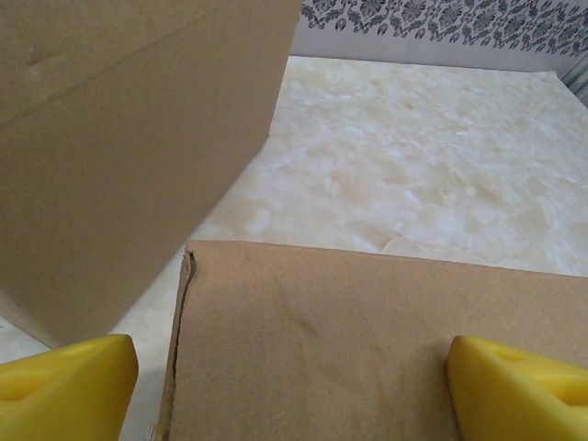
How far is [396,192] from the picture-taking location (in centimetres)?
32.4

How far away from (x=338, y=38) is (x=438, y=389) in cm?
43.1

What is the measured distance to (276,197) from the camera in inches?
11.25

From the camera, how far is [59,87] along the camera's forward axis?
3.68 inches

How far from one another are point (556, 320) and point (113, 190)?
6.24 inches

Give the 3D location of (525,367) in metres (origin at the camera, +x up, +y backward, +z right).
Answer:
(-0.030, -0.074, 0.049)

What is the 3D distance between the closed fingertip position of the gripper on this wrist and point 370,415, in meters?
0.024

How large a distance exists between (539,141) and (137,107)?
0.478 m

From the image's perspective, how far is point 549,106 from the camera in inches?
19.26

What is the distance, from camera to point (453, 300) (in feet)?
0.352

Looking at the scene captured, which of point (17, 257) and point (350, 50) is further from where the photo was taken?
point (350, 50)

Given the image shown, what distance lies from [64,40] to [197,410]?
0.306ft

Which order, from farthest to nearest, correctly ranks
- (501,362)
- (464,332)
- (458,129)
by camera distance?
(458,129) > (464,332) > (501,362)

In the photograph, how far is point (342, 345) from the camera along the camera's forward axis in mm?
93

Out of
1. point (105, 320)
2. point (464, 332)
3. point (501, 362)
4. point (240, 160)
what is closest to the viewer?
point (501, 362)

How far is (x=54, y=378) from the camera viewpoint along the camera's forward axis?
0.069 metres

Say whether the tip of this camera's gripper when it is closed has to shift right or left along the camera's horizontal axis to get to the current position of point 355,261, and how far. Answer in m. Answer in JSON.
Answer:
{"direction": "right", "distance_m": 0.020}

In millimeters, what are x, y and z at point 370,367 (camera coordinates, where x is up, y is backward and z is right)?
(-36, -91, 21)

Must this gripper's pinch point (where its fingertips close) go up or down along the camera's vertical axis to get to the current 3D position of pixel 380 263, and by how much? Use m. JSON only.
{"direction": "up", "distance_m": 0.022}

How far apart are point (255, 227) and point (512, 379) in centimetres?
21.0

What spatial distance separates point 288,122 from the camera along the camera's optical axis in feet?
1.093

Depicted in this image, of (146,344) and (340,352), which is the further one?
(146,344)

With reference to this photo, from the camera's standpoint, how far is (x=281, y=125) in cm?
32.8

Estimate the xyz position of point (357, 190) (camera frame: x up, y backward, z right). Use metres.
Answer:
(0.028, -0.313, 0.060)

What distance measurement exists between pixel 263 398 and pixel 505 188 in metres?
0.375

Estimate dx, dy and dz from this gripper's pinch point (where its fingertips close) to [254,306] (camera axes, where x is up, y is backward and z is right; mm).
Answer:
(13, -1, -10)
